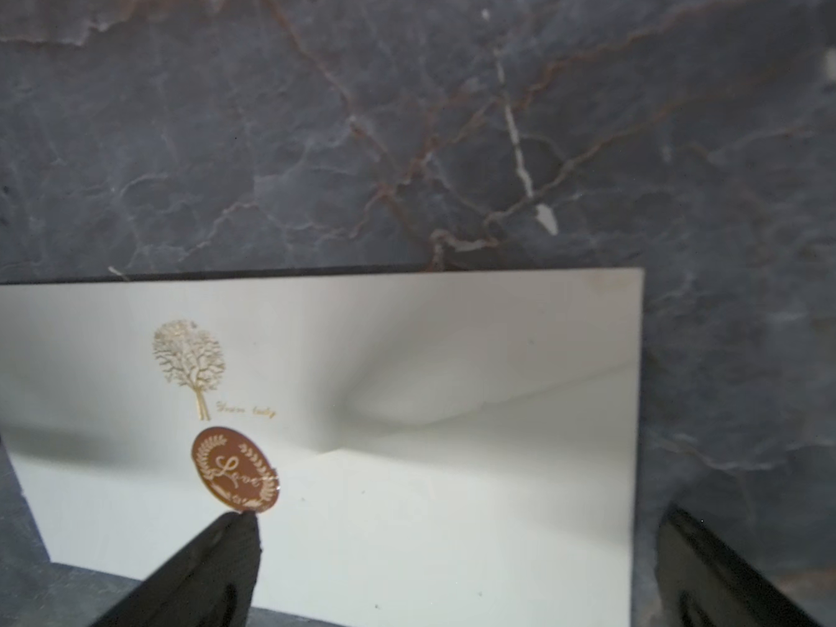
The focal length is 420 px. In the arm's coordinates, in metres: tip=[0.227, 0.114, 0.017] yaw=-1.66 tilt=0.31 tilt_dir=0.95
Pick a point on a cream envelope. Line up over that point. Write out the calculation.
Cream envelope: pixel (432, 401)
Where the gripper would land: (473, 489)
Gap right in the picture ≈ -0.011 m
Gap up in the picture ≈ 0.023 m
Picture right, in the arm's axes = (cos(yaw), sin(yaw)) = (cos(-1.66), sin(-1.66)) = (-0.089, -0.996)
Picture up, in the arm's axes = (-sin(yaw), cos(yaw)) = (0.996, -0.089)
Move = gap right × picture right + gap up × picture up = -0.011 × (-0.089, -0.996) + 0.023 × (0.996, -0.089) = (0.024, 0.009) m
Goal = tip + move = (0.227, 0.114) + (0.024, 0.009) = (0.251, 0.123) m
Distance to move = √(0.024² + 0.009²) = 0.026 m
Lined up already (within 0.02 m)? 0.026 ≥ 0.02, so no
